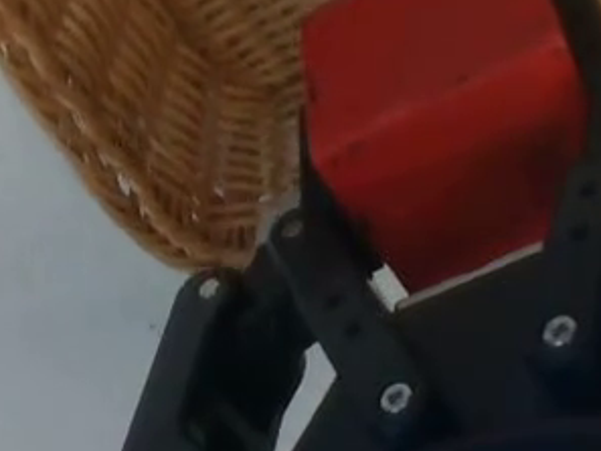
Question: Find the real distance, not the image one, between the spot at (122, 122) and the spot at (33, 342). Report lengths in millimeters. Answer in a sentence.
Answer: The segment joining the spot at (122, 122) and the spot at (33, 342) has a length of 159 mm.

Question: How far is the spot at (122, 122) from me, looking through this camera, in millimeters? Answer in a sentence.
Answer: In this image, the depth of the spot at (122, 122) is roughly 345 mm.

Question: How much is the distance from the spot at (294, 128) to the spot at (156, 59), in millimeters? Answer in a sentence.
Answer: In the real scene, the spot at (294, 128) and the spot at (156, 59) are separated by 48 mm, point to point.

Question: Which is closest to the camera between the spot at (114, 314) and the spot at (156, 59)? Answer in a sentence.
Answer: The spot at (114, 314) and the spot at (156, 59) differ in depth, and the closer of them is the spot at (156, 59).

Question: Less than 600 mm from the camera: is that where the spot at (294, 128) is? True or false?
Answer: true

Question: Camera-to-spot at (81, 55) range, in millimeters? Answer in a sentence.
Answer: The spot at (81, 55) lies at roughly 333 mm from the camera.

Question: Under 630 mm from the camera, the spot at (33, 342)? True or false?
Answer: true

